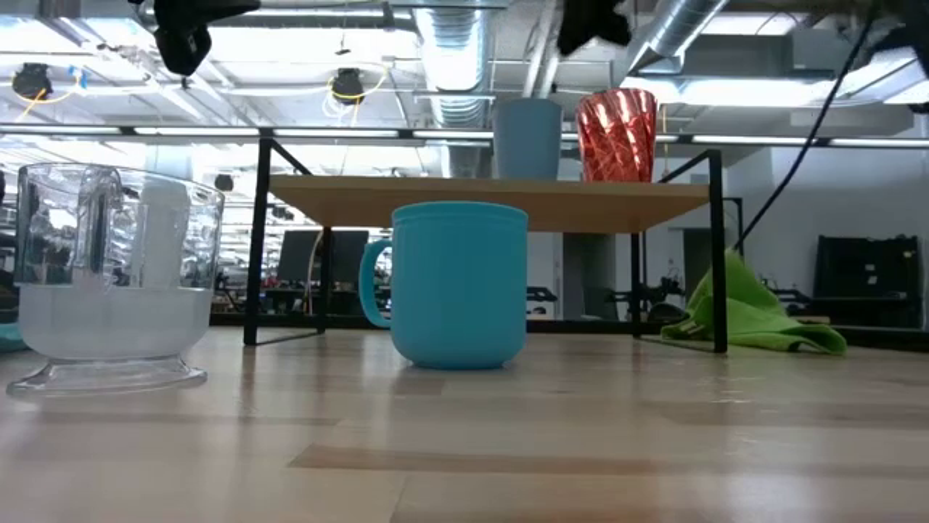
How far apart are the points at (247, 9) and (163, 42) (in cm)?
8.8
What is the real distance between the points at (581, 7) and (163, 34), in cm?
43.3
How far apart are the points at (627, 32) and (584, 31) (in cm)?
8.3
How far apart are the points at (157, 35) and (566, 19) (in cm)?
42.3
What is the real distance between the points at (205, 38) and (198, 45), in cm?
1.1
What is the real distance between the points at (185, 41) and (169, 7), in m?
0.05
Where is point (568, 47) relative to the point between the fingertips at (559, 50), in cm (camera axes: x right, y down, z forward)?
1.1, -0.5, 0.3
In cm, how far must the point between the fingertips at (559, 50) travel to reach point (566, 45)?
1.3
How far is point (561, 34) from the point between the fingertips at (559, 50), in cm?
1.8
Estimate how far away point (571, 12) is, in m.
0.54
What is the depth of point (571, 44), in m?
0.56
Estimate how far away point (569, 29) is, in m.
0.54
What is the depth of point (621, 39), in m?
0.61
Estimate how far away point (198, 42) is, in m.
0.50
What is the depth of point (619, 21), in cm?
60.9
